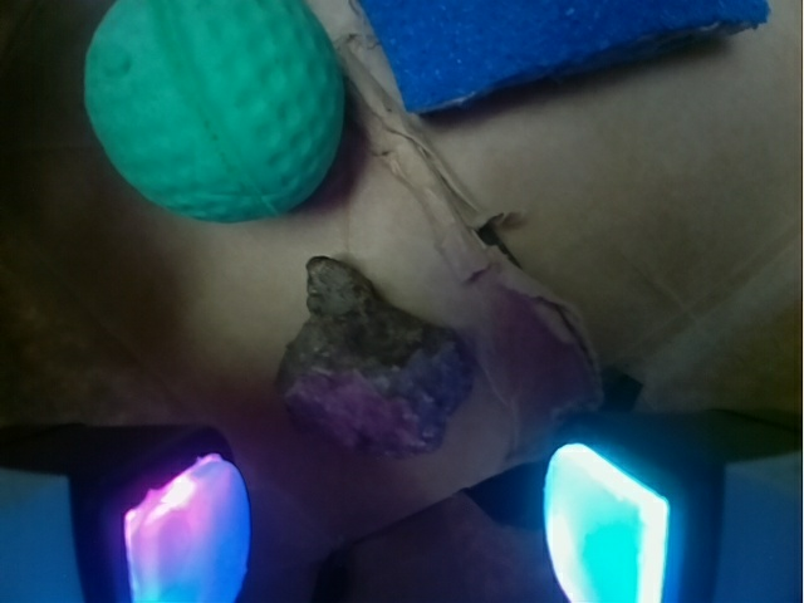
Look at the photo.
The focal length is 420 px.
Would a ruler show the rock @ (374, 372) as wider than 1.8 centimeters? Write 1 for yes and 0 for no.
=> 1
I want to know how far the rock @ (374, 372) is from the camera. (Unit: centimeters)
=> 7 centimeters
Estimate depth: the blue cloth @ (553, 38). (Unit: centimeters)
=> 6 centimeters
For the log: distance between the blue cloth @ (553, 38) and the round textured green ball @ (215, 106) (centimeters)?
=> 5 centimeters
